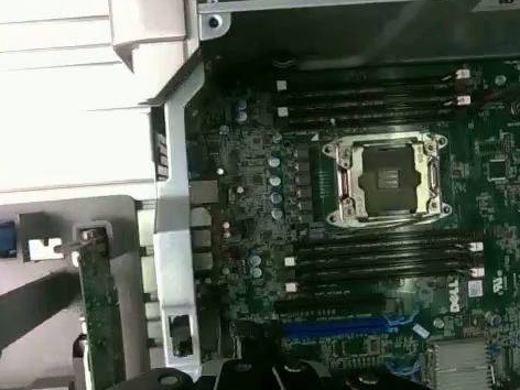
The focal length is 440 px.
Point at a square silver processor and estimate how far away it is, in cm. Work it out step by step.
Location: (387, 171)
Edges: (337, 182), (439, 176)
Size in the image = √((439 − 337)² + (182 − 176)²) = 102 px
Actual size ≈ 8.4 cm
Depth = focal length × actual size ÷ size in the image = 440 × 8.4 ÷ 102 = 36.2 cm
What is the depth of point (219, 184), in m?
0.35
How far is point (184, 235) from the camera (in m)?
0.20
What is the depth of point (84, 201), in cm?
36.5
